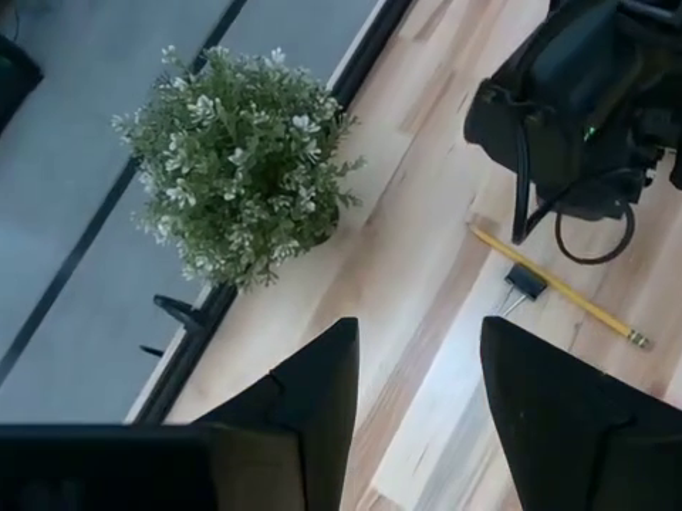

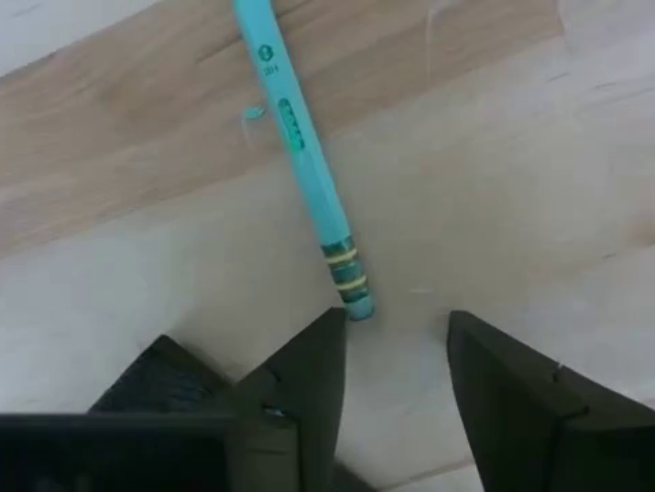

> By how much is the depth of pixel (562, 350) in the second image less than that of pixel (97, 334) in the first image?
64.6 inches
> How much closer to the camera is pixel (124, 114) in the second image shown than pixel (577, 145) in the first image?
4.0 inches
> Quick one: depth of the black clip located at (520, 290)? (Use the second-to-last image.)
15.7 inches
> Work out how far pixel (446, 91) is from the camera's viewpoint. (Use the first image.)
19.8 inches
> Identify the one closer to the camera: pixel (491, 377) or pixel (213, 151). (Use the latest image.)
Pixel (491, 377)
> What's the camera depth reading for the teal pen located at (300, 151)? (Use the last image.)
3.9 inches
